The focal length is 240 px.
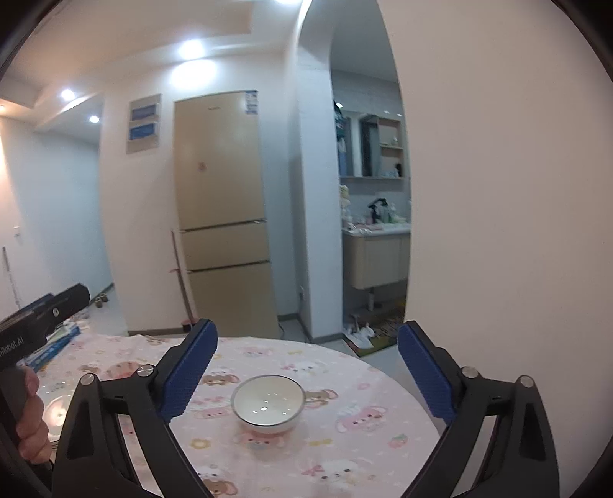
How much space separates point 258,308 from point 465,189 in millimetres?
1324

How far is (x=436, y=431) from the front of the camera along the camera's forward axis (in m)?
0.256

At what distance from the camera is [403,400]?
344mm

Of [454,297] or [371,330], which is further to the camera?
[371,330]

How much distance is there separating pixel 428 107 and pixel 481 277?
0.351 m

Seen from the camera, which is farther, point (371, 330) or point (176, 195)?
point (371, 330)

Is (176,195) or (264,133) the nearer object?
(176,195)

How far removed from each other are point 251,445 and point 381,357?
4.576 ft

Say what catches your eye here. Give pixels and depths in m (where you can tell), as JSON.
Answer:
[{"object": "white bowl", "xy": [267, 403], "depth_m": 0.341}, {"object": "wall", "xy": [517, 229]}]

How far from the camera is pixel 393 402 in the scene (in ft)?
1.128

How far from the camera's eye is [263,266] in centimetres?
138.3

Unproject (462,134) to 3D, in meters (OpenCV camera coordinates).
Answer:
(0.278, -0.215, 0.307)

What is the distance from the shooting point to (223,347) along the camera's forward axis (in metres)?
0.553

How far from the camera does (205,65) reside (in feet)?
4.512

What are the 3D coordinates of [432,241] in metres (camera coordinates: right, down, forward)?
(0.272, -0.030, 0.451)

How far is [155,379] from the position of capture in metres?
0.062

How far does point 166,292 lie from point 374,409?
1886 millimetres

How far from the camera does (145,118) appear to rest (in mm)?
1363
